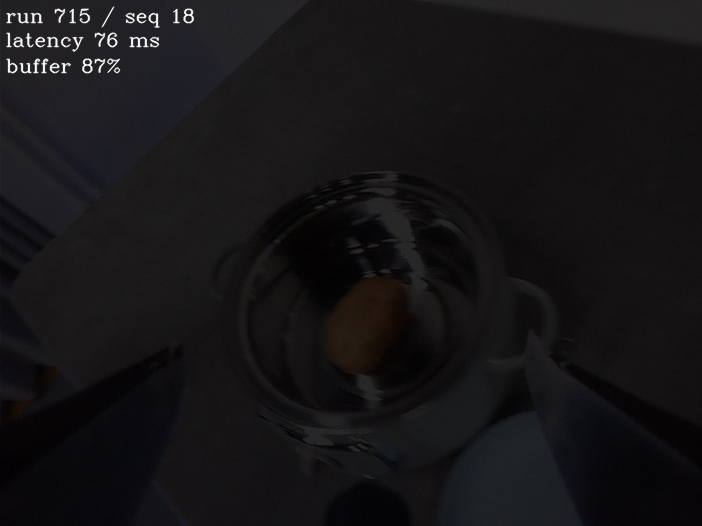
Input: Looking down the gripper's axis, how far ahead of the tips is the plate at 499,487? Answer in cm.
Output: 20.0cm in the pointing direction.
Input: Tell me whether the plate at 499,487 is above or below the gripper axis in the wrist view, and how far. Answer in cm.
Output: Go 25.1cm down.
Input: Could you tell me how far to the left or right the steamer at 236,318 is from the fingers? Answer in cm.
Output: Should be 10.4cm left.
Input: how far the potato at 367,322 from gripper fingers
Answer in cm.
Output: About 28.5cm straight-line.
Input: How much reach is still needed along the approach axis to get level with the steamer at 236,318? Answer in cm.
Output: Around 25.9cm forward.
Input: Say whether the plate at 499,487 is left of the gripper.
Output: no
